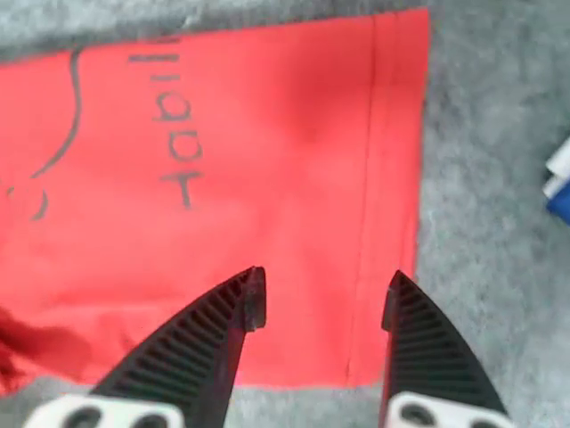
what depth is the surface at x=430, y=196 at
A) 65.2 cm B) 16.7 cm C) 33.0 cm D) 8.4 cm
B

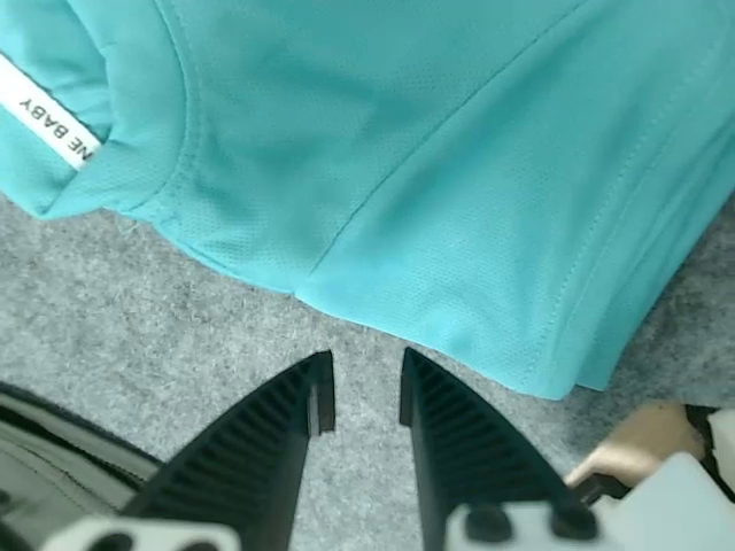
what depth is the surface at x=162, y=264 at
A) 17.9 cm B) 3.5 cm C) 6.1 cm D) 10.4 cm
A

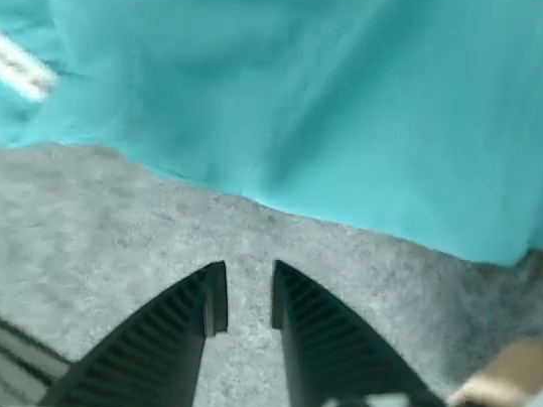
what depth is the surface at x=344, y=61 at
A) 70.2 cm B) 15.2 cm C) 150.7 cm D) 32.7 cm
B

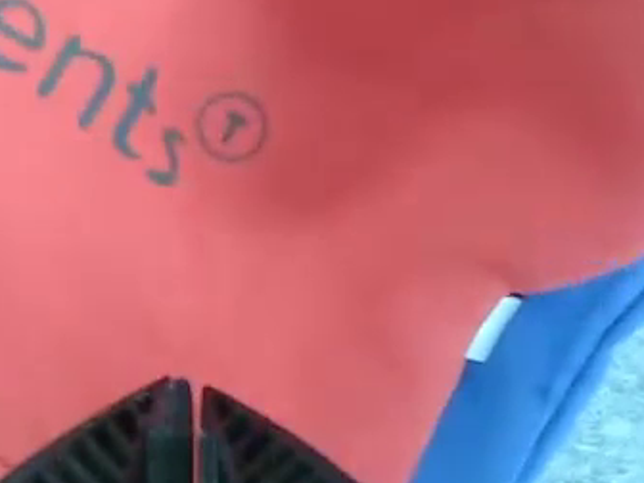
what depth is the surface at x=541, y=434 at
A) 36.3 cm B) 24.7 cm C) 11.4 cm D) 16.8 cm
D

